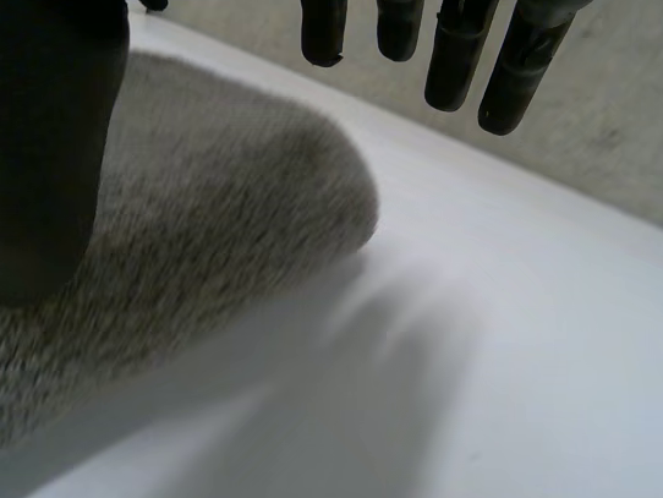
> Need depth of point column 511, row 377 from the camera. Use inches. No need to be exact. Use a full sentence.
The camera sees point column 511, row 377 at a depth of 9 inches.
> Point column 650, row 48 or point column 587, row 430, which one's closer? Use a full sentence.
Of the two, point column 587, row 430 and point column 650, row 48, the one nearest the camera is point column 587, row 430.
> What depth would a depth sensor at the camera report for point column 450, row 142? Use inches. No need to be exact. Use a full sentence.
Point column 450, row 142 lies at roughly 26 inches from the camera.
> Check whether the distance from the camera to point column 566, row 158 is below 10 inches. Write 1 for yes and 0 for no.
0
> how far apart point column 587, row 430 and point column 338, row 89
Use inches. No need to be exact. Use a full sentence.
The Euclidean distance from point column 587, row 430 to point column 338, row 89 measures 24 inches.
> Tell me the distance from the viewpoint to point column 596, row 87. Use inches. No need to be exact. Use a full sentence.
Looking through the camera, point column 596, row 87 is about 22 inches away.
> Determine whether point column 338, row 89 is located at a distance greater than 40 inches from the camera. Write 1 for yes and 0 for no.
0
> dist point column 450, row 142 to point column 566, row 158? Use inches. No need to be exact. Use a full sentence.
Going straight from point column 450, row 142 to point column 566, row 158 covers 6 inches.
